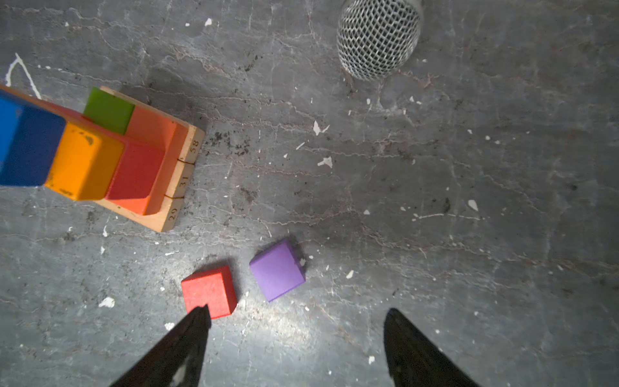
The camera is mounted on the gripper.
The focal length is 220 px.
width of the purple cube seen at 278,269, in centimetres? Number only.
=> 3.1
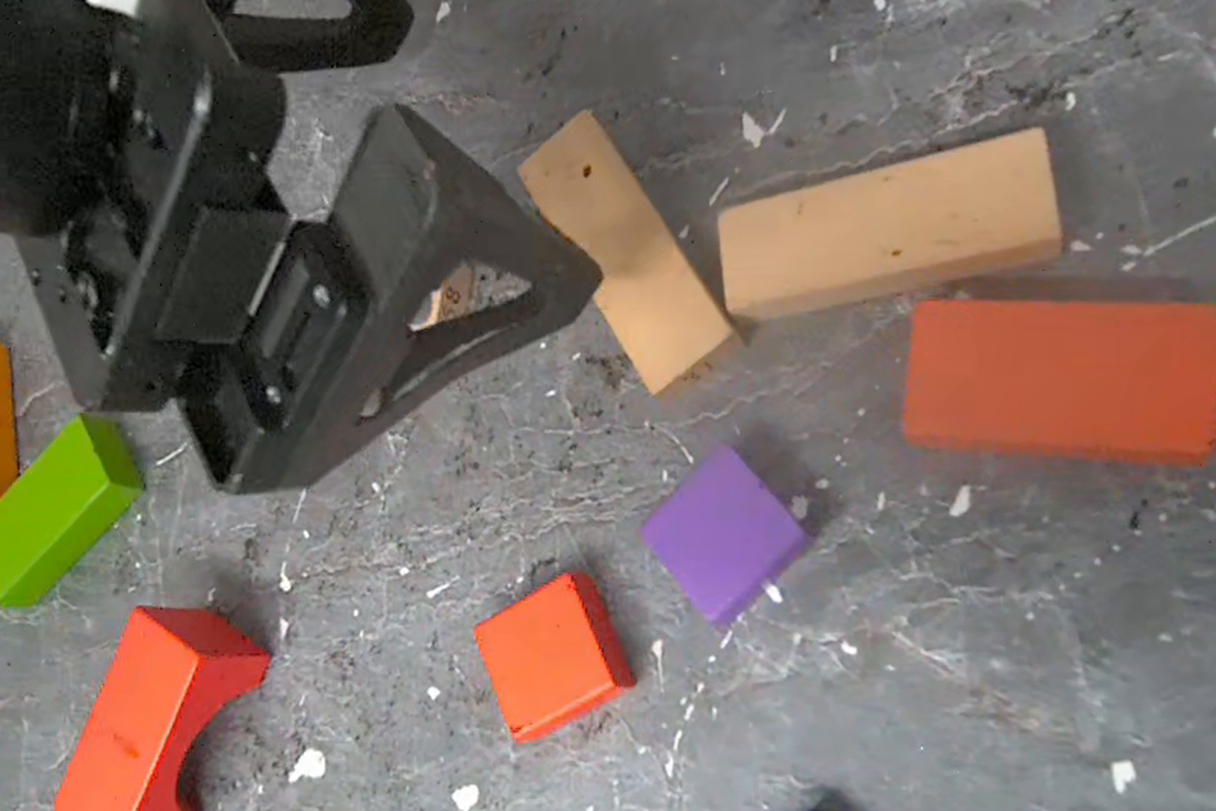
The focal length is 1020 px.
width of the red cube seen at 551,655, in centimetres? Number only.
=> 3.5
